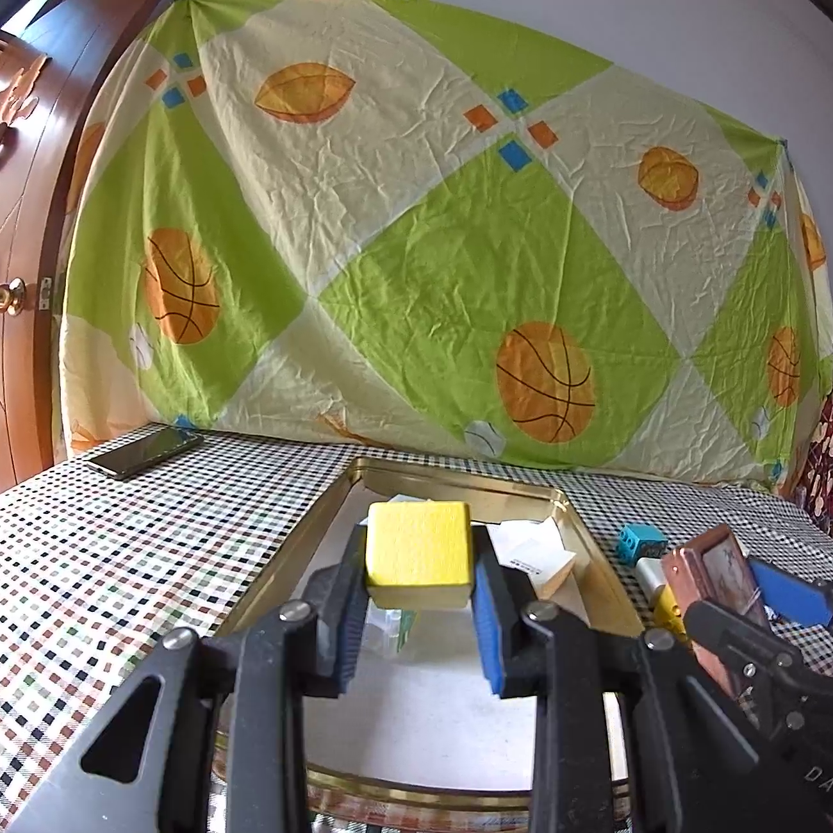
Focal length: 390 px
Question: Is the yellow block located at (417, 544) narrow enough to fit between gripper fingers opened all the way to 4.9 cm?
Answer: Yes.

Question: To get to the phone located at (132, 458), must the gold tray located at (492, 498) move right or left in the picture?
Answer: Left.

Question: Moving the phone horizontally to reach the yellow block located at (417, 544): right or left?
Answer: Right.

